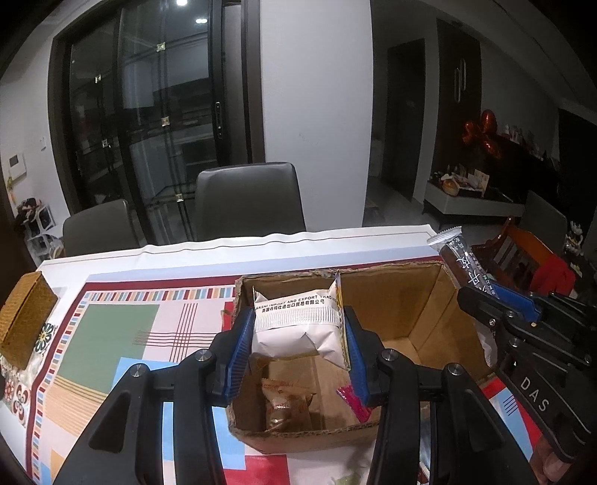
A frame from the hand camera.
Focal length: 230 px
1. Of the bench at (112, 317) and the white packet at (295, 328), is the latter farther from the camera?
no
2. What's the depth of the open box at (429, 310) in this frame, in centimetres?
25.1 cm from the camera.
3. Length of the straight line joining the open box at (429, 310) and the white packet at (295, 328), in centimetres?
Somewhere around 23.4 cm.
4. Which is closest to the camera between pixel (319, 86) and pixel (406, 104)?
Pixel (319, 86).
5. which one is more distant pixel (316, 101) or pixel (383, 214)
Pixel (383, 214), by depth.
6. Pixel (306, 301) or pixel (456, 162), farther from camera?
It's pixel (456, 162).
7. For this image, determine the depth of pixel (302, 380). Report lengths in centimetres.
That's 25.7 cm.
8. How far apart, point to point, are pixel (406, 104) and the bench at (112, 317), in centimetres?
Estimated: 323.8 cm.
